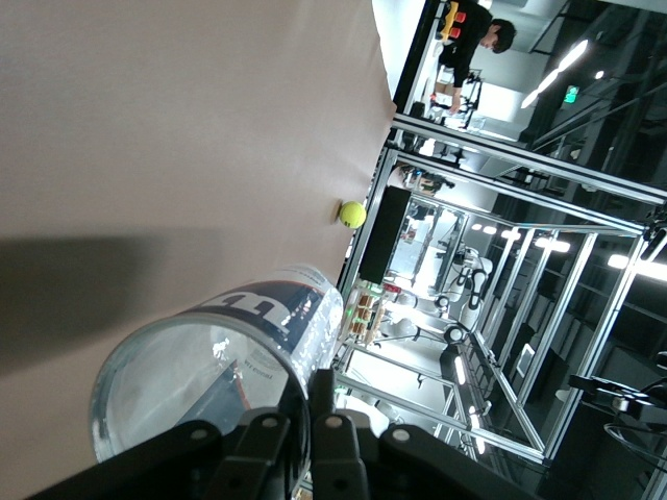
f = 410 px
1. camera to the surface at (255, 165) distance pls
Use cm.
~44.1 centimetres
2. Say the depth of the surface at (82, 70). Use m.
~0.201 metres
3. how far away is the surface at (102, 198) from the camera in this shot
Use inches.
~9.6 inches
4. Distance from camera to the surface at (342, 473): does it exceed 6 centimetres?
yes
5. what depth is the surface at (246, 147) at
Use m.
~0.404 metres
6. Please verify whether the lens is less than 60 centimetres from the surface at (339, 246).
no
